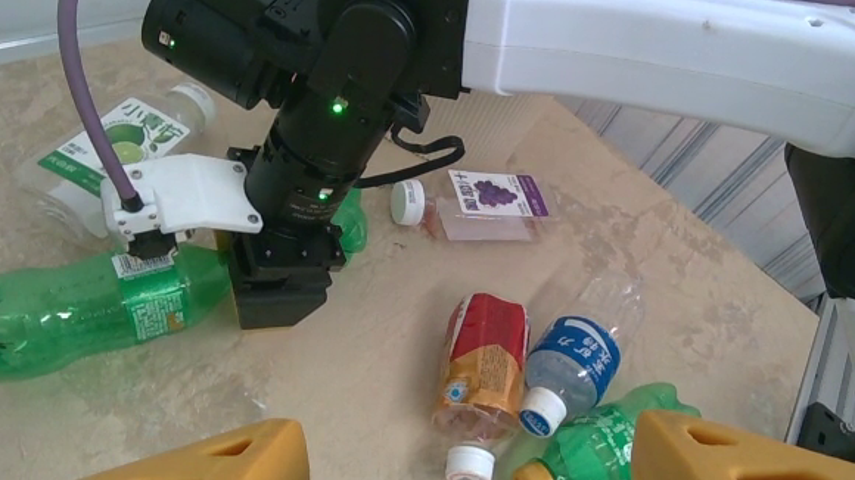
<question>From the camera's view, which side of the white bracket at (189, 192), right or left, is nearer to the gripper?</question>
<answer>right</answer>
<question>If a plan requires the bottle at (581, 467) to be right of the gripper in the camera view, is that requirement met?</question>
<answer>yes</answer>
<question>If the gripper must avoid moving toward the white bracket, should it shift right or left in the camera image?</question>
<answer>right</answer>
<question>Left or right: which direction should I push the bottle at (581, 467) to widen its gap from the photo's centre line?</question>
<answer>right</answer>
